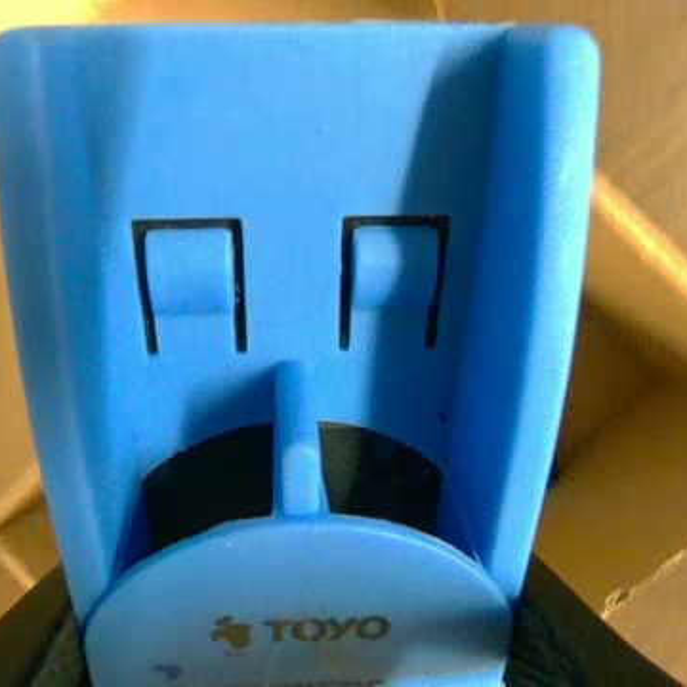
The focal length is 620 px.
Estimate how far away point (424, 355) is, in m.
0.074
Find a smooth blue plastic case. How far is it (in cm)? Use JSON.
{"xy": [292, 191], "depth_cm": 6.5}
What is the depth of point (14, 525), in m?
0.192
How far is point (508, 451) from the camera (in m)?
0.065
